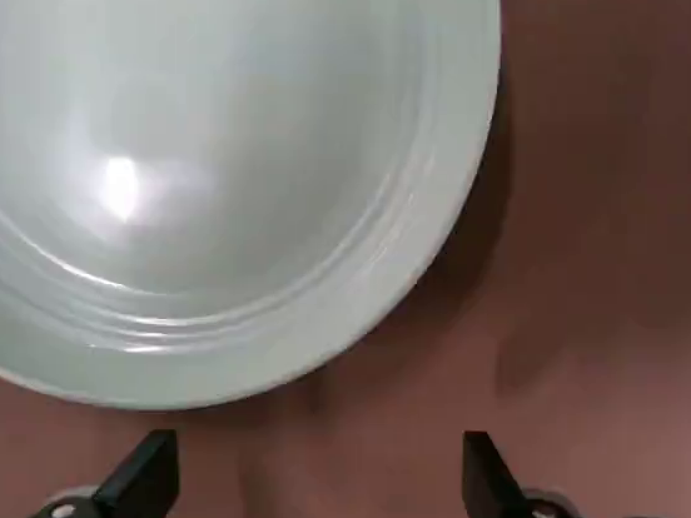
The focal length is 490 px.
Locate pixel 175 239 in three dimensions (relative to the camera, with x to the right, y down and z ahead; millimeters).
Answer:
(-54, -6, 156)

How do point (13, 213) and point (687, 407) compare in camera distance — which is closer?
point (13, 213)

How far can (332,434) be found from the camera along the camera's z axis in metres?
0.176

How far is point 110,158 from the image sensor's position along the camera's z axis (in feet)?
0.489

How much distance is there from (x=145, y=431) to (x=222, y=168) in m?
0.101

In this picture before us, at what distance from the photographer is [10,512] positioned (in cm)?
18.3

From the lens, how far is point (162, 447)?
0.127m

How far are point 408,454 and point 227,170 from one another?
12.0 cm

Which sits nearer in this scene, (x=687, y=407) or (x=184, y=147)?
(x=184, y=147)

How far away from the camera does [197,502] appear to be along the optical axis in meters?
0.182

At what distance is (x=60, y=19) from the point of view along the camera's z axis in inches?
5.59

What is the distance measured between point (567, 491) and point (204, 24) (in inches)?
8.09

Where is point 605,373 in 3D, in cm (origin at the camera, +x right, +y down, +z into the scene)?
(9.3, 4.1, 17.1)

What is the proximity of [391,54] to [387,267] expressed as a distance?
0.064m

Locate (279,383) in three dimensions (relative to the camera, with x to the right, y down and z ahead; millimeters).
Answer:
(-20, 39, 150)

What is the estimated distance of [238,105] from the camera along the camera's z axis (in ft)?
0.491

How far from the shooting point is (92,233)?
0.499 feet

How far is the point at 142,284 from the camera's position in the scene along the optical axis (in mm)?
156

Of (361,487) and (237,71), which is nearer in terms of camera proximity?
(237,71)

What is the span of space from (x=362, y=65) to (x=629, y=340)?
0.131m

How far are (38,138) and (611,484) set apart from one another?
231mm
